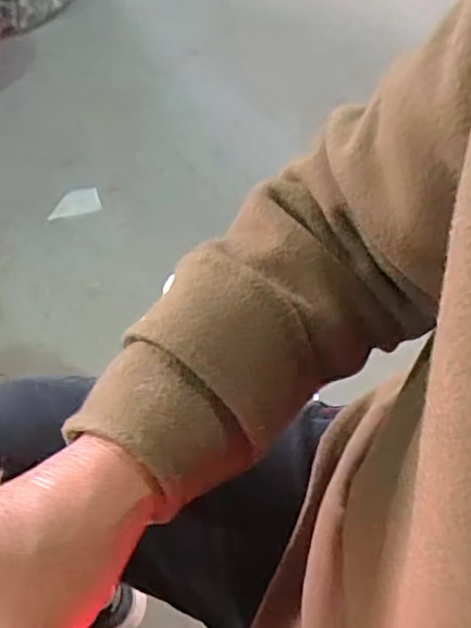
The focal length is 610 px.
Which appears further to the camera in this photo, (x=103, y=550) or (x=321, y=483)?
(x=321, y=483)

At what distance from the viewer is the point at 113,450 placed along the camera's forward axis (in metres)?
0.218

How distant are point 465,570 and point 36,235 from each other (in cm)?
128.2

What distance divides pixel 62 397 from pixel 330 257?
204mm

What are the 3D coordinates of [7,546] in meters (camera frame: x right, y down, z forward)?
(-0.073, 0.074, 0.183)

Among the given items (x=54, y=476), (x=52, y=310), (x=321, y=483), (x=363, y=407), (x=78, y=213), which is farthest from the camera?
(x=78, y=213)

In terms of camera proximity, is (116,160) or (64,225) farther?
(116,160)

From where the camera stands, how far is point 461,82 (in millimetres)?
229

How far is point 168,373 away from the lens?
0.242m

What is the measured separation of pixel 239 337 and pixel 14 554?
12.0cm

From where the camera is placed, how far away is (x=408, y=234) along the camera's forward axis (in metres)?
0.268

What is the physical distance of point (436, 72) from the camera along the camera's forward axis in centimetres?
24.2

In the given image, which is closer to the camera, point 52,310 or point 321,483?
point 321,483

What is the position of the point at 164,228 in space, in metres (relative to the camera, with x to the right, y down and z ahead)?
(-0.173, -0.205, 1.504)

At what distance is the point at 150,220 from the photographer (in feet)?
4.832

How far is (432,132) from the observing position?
24.3 centimetres

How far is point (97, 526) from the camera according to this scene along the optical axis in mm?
201

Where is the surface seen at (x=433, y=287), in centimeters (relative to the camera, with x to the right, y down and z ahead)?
(8.8, -1.1, 28.5)

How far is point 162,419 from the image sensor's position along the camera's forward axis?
0.227 m

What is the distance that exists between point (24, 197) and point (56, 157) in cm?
13.3

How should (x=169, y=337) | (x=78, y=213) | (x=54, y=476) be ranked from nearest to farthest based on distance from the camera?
1. (x=54, y=476)
2. (x=169, y=337)
3. (x=78, y=213)

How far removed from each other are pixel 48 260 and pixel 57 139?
13.90 inches

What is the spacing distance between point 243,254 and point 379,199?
0.215 feet
